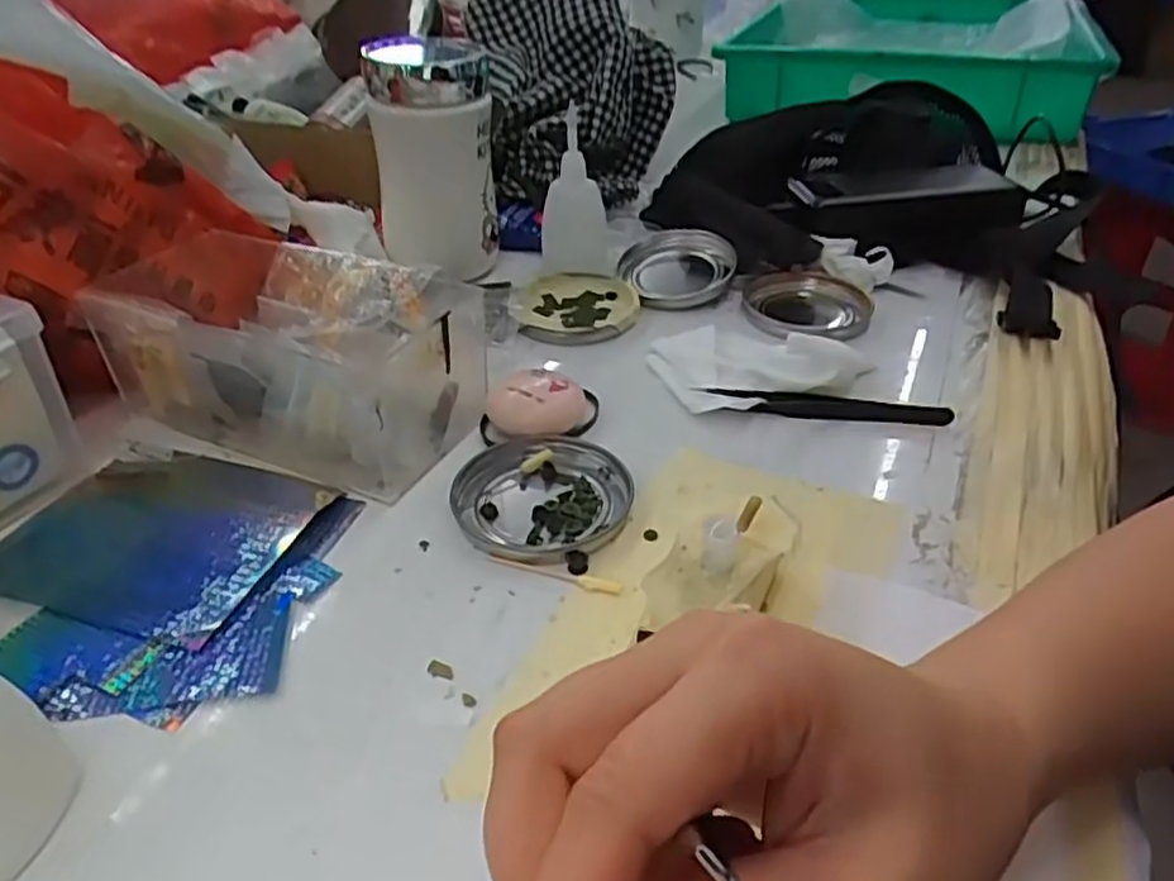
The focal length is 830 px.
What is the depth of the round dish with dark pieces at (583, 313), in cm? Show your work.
Opposite edges: (511, 307), (641, 307)
True span parallel to the image plane ≈ 8.2 cm
Span in pixels = 641 − 511 = 130 px
Distance = focal length × true span ÷ span in pixels = 830 × 8.2 ÷ 130 = 52.4 cm
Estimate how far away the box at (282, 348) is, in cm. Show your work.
Opposite edges: (75, 306), (484, 408)
True span parallel to the image plane ≈ 21.0 cm
Span in pixels = √((484 − 75)² + (408 − 306)²) = 422 px
Distance = focal length × true span ÷ span in pixels = 830 × 21.0 ÷ 422 = 41.3 cm
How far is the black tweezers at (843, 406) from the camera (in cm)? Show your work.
Opposite edges: (709, 393), (955, 413)
True span parallel to the image plane ≈ 12.7 cm
Span in pixels = √((955 − 709)² + (413 − 393)²) = 247 px
Distance = focal length × true span ÷ span in pixels = 830 × 12.7 ÷ 247 = 42.7 cm
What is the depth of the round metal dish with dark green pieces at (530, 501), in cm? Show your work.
Opposite edges: (449, 497), (635, 497)
True span parallel to the image plane ≈ 8.3 cm
Span in pixels = 635 − 449 = 186 px
Distance = focal length × true span ÷ span in pixels = 830 × 8.3 ÷ 186 = 37.0 cm
